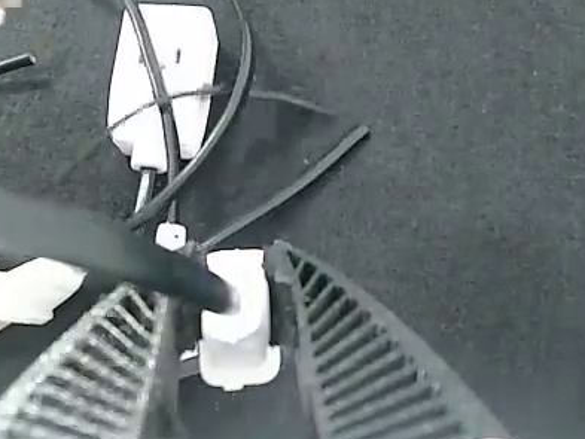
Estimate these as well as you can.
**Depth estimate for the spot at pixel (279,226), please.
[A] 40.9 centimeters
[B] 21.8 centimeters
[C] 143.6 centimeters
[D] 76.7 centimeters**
[B]

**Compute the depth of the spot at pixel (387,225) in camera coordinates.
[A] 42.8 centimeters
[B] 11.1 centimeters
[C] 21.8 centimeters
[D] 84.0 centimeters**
[C]

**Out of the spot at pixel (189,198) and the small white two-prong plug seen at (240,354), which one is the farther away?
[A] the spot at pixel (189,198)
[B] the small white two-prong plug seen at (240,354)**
[A]

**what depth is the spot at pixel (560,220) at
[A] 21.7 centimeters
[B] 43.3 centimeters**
[A]

